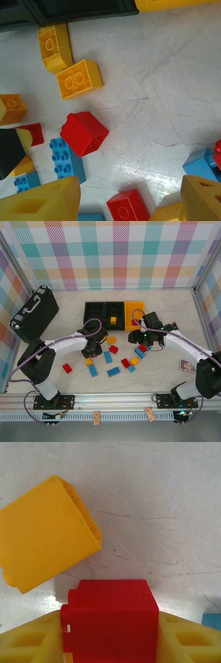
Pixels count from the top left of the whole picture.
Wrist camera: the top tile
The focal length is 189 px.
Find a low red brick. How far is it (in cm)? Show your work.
Location: (128, 208)
Edge pixels: (113, 218), (145, 205)
Size in pixels = sqrt((145 - 113)**2 + (218 - 205)**2) = 35 px
Actual size ~ 3.8 cm
Distance = focal length * actual size / size in pixels = 189 * 3.8 / 35 = 20.5 cm
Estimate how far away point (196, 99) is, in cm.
17.1
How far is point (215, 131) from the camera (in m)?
0.166
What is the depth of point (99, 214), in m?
0.235
